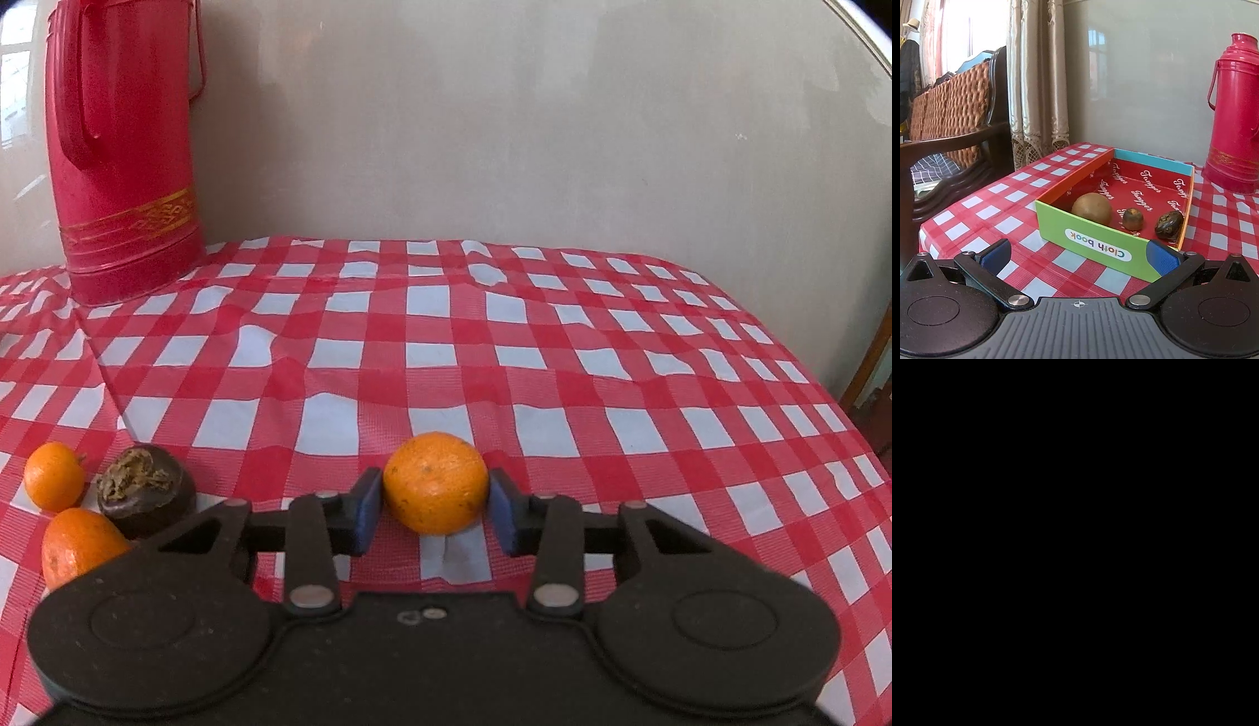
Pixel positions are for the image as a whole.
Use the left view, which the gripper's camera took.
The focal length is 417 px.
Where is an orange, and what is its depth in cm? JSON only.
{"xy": [437, 480], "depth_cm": 12.2}
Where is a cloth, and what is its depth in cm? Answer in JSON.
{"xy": [446, 347], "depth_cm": 25.3}
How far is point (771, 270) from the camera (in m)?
0.458
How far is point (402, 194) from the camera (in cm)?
39.3
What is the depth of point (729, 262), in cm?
45.2
